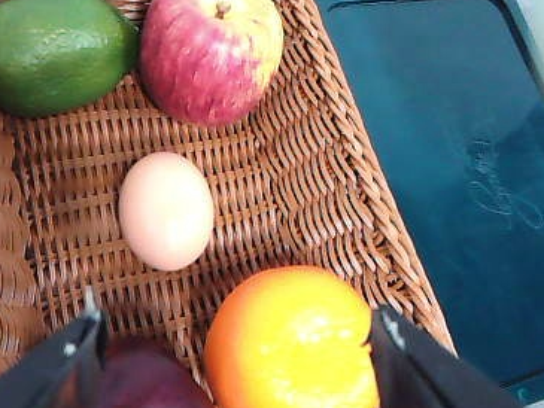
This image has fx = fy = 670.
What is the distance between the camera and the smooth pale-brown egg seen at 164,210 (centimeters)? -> Approx. 30.3 centimeters.
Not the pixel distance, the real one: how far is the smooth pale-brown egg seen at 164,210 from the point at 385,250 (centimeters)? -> Approx. 10.5 centimeters.
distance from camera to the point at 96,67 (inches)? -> Approx. 12.4 inches.
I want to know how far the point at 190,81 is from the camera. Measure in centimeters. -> Approx. 31.6 centimeters.
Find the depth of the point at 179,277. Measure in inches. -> Approx. 13.2 inches.
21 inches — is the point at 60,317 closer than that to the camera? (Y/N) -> Y.
